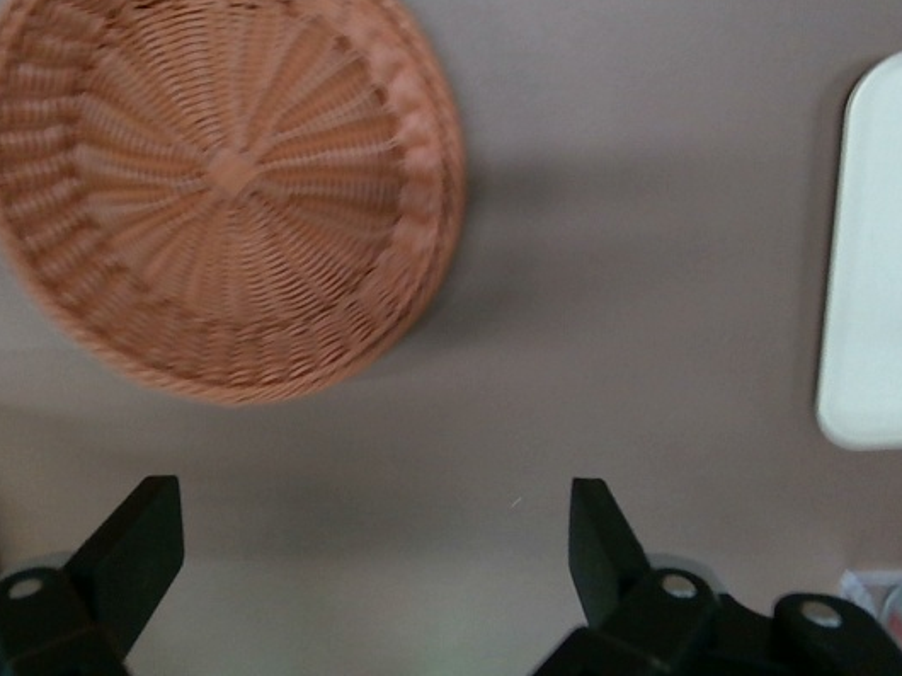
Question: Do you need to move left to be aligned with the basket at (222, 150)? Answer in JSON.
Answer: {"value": true}

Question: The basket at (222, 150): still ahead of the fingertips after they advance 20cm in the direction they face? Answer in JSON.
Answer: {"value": true}

